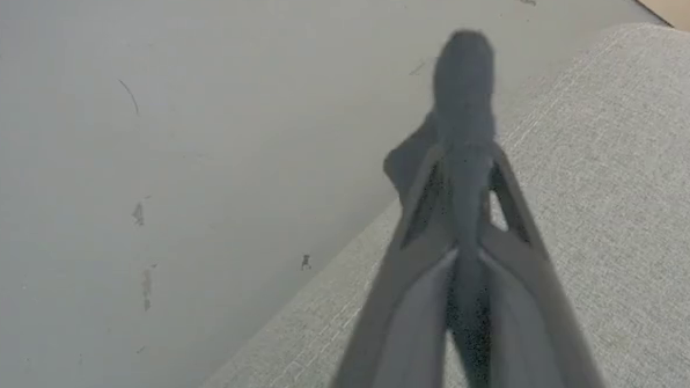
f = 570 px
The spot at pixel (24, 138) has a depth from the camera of 731 millimeters.
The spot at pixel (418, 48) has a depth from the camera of 806 millimeters.
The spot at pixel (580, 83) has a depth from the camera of 329 millimeters.
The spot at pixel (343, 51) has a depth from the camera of 797 millimeters.
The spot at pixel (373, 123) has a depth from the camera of 754 millimeters.
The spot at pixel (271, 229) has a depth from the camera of 691 millimeters.
